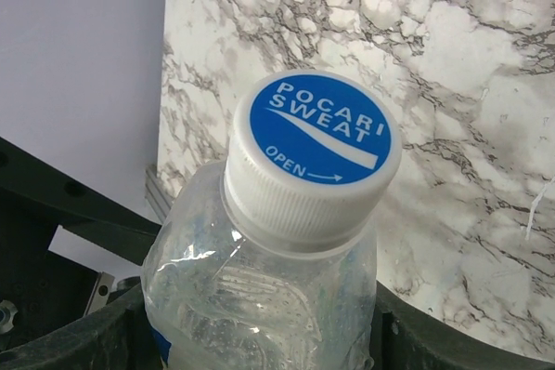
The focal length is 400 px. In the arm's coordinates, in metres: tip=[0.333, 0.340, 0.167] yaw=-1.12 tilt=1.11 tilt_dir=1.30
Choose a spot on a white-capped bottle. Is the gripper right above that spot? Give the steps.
White-capped bottle: at (260, 267)
Spot straight below the gripper: (483, 221)
Gap right in the image: about 0.048 m (measured in the arm's xy plane; from this camera angle, the point appears left of the landing spot)
Gap up in the image: about 0.023 m (measured in the arm's xy plane; from this camera angle, the point appears below the landing spot)
Image right, in the arm's axes = (cos(yaw), sin(yaw)) = (cos(-1.12), sin(-1.12)) = (0.436, -0.900)
Image up, in the arm's axes = (-sin(yaw), cos(yaw)) = (0.900, 0.436)
Move = gap right * image right + gap up * image up = 0.048 * (0.436, -0.900) + 0.023 * (0.900, 0.436) = (0.042, -0.033) m
Goal = tip + move = (0.333, 0.340) + (0.042, -0.033) = (0.375, 0.307) m
Length of the move = sqrt(0.042^2 + (-0.033)^2) = 0.053 m
Lined up (within 0.02 m)? 0.053 >= 0.02, so no
